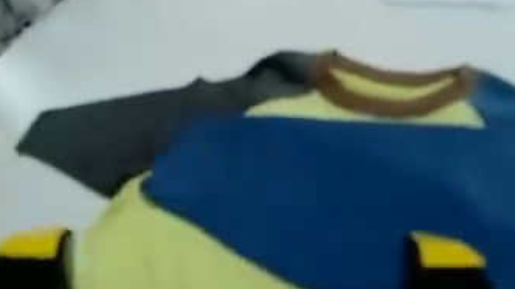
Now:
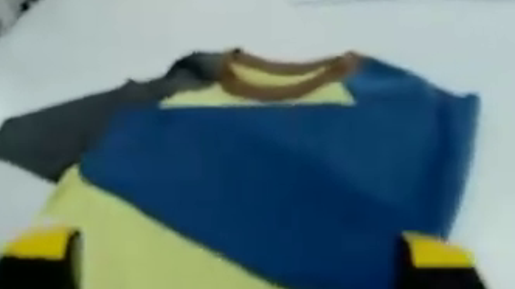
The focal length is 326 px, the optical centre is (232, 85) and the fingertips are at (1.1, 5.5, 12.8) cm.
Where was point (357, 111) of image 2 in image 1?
[487, 135]
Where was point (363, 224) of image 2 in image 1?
[505, 268]
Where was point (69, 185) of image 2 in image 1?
[127, 201]
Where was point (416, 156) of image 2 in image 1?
out of view
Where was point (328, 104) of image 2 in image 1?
[456, 126]
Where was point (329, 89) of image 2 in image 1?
[455, 108]
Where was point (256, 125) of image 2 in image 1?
[378, 147]
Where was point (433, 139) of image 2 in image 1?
out of view
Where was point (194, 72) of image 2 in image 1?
[284, 74]
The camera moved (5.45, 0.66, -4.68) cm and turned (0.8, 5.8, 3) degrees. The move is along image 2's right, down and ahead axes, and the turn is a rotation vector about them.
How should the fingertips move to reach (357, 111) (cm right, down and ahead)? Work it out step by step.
Same point in image 1: (487, 135)
Lens distortion: too large to triangulate
Estimated depth ≈ 21.4 cm
Right of the camera ≈ 8.7 cm
Down from the camera ≈ 1.8 cm
Offset = (right, down, depth) − fingertips = (8.7, 1.8, 21.4) − (1.1, 5.5, 12.8) = (7.6, -3.7, 8.6) cm
Between the fingers? no
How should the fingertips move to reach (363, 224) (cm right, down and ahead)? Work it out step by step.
Same point in image 1: (505, 268)
Lens distortion: too large to triangulate
Estimated depth ≈ 15.5 cm
Right of the camera ≈ 7.1 cm
Down from the camera ≈ 7.6 cm
Offset = (right, down, depth) − fingertips = (7.1, 7.6, 15.5) − (1.1, 5.5, 12.8) = (6.0, 2.1, 2.7) cm
Between the fingers? no
